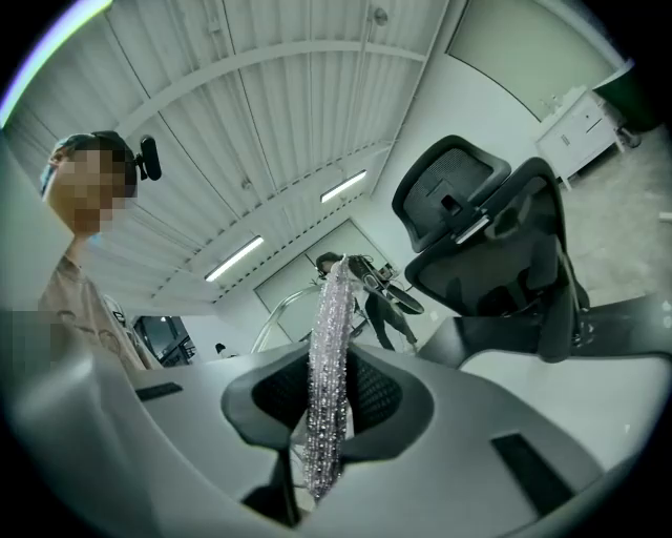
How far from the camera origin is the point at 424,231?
0.409m

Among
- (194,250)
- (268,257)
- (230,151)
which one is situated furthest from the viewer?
(268,257)

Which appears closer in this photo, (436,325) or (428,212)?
(428,212)

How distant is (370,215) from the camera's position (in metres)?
4.561

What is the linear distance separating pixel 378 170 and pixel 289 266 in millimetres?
3491

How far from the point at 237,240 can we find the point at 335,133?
237.8 cm

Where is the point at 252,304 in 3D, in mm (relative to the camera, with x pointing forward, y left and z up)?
(3835, 2151, -1028)

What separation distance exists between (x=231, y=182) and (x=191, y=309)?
3.076 m

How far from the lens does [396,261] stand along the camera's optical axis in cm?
430.2

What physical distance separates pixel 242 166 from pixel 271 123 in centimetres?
59.9

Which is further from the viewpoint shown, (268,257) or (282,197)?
(268,257)

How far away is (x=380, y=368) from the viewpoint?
0.220 ft

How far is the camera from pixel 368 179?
4.095 metres

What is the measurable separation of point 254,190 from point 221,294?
3076 mm

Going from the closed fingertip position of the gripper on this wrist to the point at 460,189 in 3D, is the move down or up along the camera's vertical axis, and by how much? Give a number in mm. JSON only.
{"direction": "up", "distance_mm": 227}

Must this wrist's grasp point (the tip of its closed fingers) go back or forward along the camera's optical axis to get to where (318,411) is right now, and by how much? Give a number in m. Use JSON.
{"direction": "back", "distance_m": 0.034}

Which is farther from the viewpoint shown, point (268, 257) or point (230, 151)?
point (268, 257)

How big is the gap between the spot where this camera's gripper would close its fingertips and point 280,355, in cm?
3.7

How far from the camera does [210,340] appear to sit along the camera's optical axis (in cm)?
332.1

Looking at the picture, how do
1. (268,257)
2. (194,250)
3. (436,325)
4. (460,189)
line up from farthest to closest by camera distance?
(268,257) > (194,250) > (436,325) > (460,189)

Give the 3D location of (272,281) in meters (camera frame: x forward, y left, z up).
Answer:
(4.103, 1.671, -0.432)

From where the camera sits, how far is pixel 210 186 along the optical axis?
1439mm

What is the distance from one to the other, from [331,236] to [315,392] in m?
4.515

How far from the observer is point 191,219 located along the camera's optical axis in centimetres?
155.0

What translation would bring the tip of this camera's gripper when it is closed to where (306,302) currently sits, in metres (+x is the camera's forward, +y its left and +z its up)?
(3.896, 0.727, -0.904)

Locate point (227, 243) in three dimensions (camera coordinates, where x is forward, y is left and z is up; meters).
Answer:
(2.327, 1.774, 0.362)

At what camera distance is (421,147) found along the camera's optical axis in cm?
250.1
